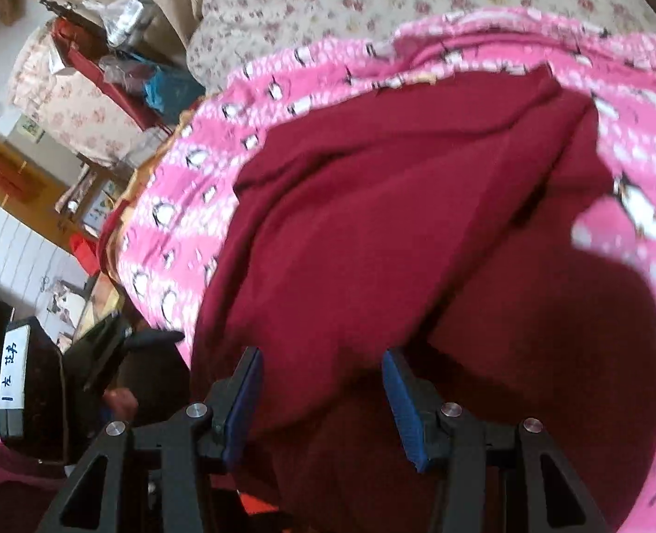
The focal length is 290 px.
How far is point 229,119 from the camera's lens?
55.0 cm

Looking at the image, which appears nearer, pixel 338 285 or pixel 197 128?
pixel 338 285

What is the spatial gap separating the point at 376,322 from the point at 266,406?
9.7cm

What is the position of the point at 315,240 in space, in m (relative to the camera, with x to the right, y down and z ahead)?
(-0.008, -0.017, 0.189)

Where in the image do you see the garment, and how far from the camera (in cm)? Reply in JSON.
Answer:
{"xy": [362, 231], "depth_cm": 16.7}

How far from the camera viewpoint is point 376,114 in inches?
9.82

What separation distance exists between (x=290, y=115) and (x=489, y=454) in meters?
0.57

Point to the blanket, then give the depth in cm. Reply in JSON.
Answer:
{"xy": [204, 175], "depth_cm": 51.9}

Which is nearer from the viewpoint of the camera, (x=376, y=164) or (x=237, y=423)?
(x=237, y=423)

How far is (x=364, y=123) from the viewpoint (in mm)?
246

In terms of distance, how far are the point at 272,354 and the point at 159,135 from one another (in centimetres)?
152.6

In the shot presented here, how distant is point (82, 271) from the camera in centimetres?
144.4

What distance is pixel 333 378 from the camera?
14.6cm

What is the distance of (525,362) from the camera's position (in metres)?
0.09

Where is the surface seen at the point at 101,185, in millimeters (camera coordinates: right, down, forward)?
(-1207, -458, 1136)

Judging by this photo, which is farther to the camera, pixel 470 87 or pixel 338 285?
pixel 470 87

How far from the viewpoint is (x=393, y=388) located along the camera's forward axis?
0.10 metres

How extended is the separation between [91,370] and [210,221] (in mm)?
265

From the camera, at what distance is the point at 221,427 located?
0.07 meters
